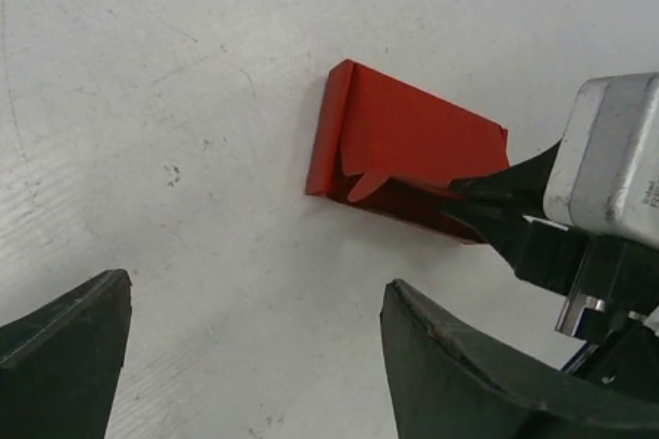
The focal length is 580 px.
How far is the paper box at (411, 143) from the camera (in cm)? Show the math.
Physical size: about 7.5 cm
Edge pixels: (390, 216), (426, 93)
Apparent size = sqrt((426 - 390)^2 + (216 - 93)^2) = 128 px
Depth = focal length * physical size / apparent size = 580 * 7.5 / 128 = 34.0 cm
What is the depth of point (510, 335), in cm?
40.8
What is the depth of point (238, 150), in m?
0.330
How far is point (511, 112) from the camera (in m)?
0.422
